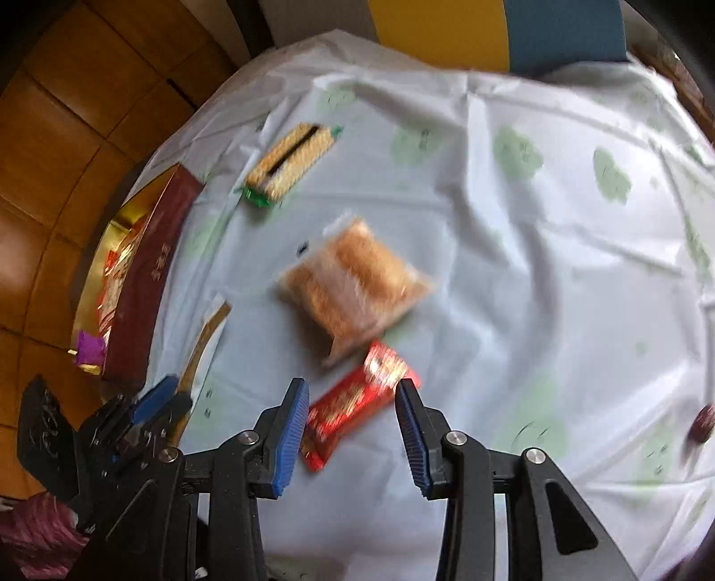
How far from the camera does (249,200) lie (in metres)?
0.241

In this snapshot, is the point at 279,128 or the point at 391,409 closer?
the point at 391,409

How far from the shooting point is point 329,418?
142 mm

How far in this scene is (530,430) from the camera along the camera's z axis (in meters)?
0.119

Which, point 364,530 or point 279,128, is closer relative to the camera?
point 364,530

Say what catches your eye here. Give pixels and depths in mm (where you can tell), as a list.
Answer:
- small dark round sweet (702,425)
- small red foil packet (358,402): 141 mm
- green-edged cracker pack (291,161): 218 mm
- clear-wrapped golden cake (353,286)

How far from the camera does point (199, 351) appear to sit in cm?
19.3

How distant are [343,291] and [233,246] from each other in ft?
0.445

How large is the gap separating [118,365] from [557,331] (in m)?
0.363

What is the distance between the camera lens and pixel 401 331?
16.2 cm

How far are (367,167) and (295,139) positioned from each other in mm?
85

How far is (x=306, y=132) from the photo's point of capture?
225mm

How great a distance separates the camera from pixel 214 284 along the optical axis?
223 mm

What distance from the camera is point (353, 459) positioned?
0.145m

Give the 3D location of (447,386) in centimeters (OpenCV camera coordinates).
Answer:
(5.4, 4.2, 14.4)

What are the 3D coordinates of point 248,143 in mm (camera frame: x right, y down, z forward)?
(-127, -210, 279)

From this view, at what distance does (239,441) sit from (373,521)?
111mm
